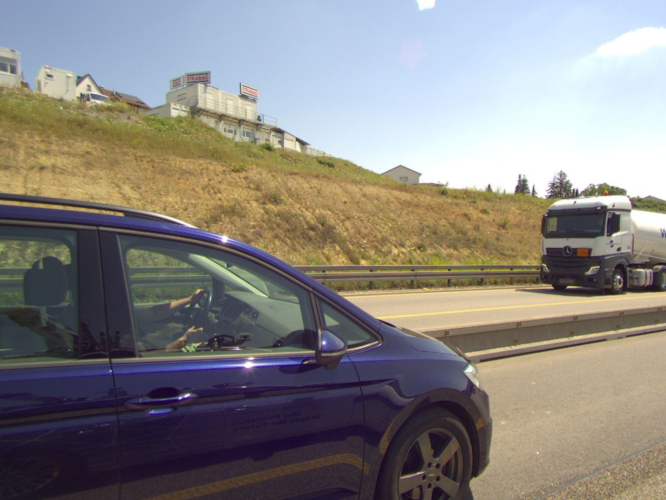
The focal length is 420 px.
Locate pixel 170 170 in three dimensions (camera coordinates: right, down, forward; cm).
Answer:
(-819, -382, 2097)

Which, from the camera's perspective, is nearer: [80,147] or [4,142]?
[4,142]

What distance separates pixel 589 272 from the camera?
16584 millimetres

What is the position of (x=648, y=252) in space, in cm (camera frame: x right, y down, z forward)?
(1418, 11, 1968)

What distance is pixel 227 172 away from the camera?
2313cm

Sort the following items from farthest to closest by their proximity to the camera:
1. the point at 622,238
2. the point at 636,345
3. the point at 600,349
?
the point at 622,238, the point at 636,345, the point at 600,349

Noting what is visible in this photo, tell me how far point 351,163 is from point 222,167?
96.0 ft

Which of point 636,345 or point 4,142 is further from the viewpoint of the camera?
point 4,142

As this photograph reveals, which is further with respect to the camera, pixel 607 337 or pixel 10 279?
pixel 607 337

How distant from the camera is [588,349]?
6604mm

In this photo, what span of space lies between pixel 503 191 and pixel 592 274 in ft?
69.2

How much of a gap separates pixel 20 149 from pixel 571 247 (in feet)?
77.4

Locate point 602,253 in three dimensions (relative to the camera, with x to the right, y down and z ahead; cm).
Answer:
(1010, 12, 1637)

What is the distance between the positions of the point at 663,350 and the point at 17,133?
2411 centimetres

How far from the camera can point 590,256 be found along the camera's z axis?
655 inches

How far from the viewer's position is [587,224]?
741 inches

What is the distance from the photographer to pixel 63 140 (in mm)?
19765

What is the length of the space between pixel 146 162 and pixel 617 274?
2140 cm

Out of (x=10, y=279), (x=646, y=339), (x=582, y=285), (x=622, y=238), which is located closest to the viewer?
(x=10, y=279)

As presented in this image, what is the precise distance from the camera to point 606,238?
16.4 meters

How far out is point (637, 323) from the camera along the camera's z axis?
8461mm

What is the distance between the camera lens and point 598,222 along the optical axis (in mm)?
17309

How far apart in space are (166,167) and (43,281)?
21486 mm
